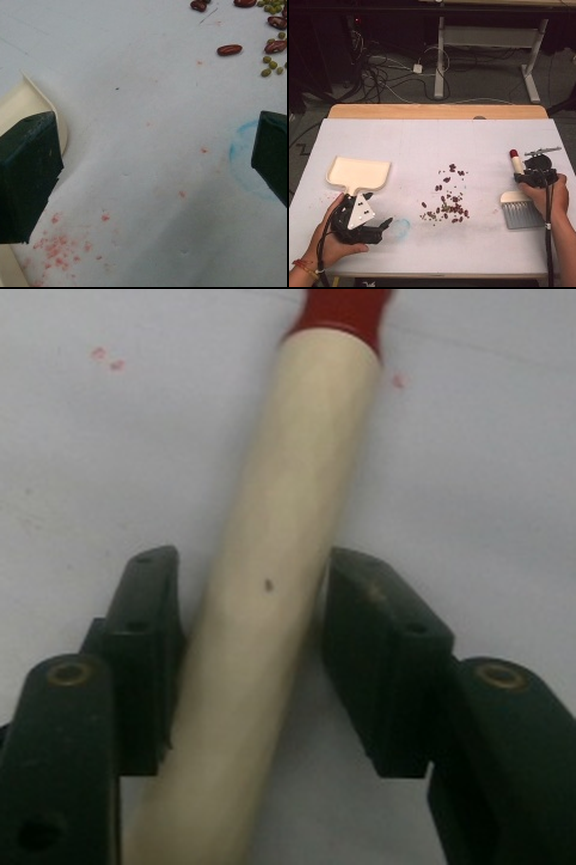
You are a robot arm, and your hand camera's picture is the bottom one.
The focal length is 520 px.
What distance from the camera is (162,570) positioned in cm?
8.6

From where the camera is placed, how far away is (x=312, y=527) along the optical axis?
9.3 centimetres

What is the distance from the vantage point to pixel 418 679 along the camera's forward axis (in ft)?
0.246

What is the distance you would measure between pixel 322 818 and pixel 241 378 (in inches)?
4.08

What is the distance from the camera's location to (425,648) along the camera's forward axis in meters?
0.074

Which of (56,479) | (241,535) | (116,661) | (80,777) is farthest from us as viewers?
(56,479)

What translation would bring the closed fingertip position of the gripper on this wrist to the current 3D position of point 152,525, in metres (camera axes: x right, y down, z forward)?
(-0.023, -0.018, 0.004)

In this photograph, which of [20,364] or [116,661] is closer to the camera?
[116,661]

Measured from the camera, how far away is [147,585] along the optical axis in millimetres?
82

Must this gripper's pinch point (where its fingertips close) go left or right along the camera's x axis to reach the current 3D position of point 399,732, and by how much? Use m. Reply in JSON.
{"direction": "right", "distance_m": 0.024}

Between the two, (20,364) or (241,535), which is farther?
(20,364)

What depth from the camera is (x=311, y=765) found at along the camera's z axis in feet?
0.353

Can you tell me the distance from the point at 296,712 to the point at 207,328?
0.100m

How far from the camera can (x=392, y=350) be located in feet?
0.466

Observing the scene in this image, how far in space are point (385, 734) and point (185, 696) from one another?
31 millimetres

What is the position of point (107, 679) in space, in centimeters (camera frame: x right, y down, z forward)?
(-2.3, 1.3, 6.4)

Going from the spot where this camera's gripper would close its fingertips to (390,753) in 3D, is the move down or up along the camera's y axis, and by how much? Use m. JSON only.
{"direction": "down", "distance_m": 0.019}

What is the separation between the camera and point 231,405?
0.425 feet

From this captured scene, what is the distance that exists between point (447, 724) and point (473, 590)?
5.9cm

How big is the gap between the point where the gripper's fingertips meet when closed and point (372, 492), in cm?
4.2

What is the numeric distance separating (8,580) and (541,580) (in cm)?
12.0

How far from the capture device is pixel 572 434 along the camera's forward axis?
0.142 meters

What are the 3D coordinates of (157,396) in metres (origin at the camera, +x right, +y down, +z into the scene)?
(-0.033, -0.046, 0.127)

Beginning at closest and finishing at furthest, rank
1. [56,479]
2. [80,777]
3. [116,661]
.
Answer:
[80,777] → [116,661] → [56,479]

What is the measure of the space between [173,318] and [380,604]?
10.1 centimetres

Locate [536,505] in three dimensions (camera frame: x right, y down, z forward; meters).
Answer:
(0.058, -0.017, 0.134)

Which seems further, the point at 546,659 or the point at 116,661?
the point at 546,659
